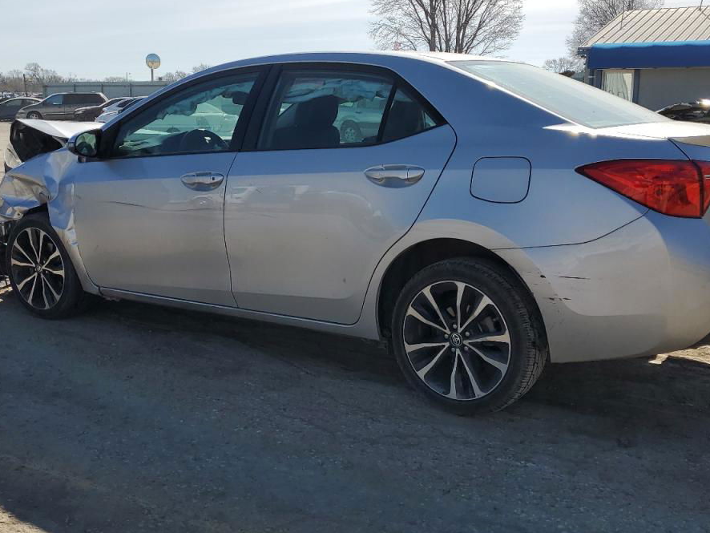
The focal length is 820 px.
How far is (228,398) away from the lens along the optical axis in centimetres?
409

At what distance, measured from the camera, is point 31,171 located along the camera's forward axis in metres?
5.46

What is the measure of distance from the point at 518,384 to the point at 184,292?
80.2 inches

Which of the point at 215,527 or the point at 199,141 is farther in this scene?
the point at 199,141

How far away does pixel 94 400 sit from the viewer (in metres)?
4.10

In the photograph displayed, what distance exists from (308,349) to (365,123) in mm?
1455

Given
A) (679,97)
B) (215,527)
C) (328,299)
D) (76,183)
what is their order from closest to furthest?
(215,527) → (328,299) → (76,183) → (679,97)

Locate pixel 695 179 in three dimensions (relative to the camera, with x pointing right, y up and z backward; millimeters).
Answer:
(1364, 349, -3256)

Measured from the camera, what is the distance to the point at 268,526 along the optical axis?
2.94 m

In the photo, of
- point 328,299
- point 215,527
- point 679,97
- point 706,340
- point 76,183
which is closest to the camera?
point 215,527

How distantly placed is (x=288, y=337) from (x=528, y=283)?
1.96 metres

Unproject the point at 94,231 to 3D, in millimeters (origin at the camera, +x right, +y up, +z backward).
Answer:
(-1573, 214, -5026)

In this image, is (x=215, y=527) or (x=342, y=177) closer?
(x=215, y=527)

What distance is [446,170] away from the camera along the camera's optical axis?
3.64 metres

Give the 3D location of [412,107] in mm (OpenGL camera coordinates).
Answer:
(270, 747, -3864)

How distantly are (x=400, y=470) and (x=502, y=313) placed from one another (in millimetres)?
800

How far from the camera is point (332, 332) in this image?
13.8 feet

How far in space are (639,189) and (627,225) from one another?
0.15 metres

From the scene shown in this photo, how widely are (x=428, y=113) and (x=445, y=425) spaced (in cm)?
143

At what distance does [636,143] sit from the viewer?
3315 millimetres

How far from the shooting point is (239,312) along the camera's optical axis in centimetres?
451

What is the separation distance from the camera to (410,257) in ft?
12.9

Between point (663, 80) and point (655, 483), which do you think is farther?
point (663, 80)
